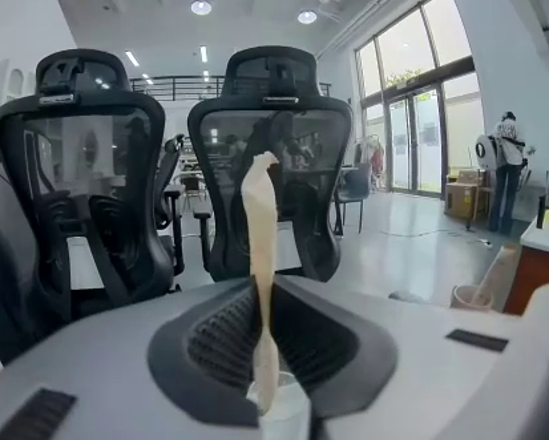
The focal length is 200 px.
1. Tell me: the beige toothbrush at (261, 261) or the point at (432, 105), which is nearer the camera?
The beige toothbrush at (261, 261).
2. At what distance from the camera does the point at (342, 56) appear, in feet?
Approx. 15.3 feet.
3. Guess how far the point at (424, 40) is from the lens. Measure in feet.
Approx. 8.6 feet.
4. How far is it from the beige toothbrush at (261, 261) over to the point at (342, 56), in feet?
Approx. 23.1 feet.
5. What distance is the point at (81, 226) from the camera at, in feet?
Approx. 1.4 feet.
6. How far back from the lens is the point at (293, 0), in feet?
Approx. 10.9 feet.
7. Say the depth of the point at (227, 40). Measure in feet.
Approx. 13.5 feet.
8. What distance separates the point at (376, 55) from the camera, in feet?
Approx. 12.5 feet.
